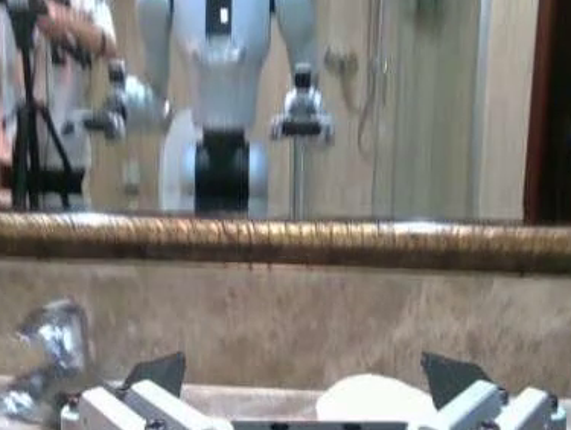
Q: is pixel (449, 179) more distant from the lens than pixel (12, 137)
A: Yes
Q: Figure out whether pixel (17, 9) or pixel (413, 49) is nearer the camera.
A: Pixel (17, 9)
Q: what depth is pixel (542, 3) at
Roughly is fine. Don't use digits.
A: One hundred sixty-six centimetres
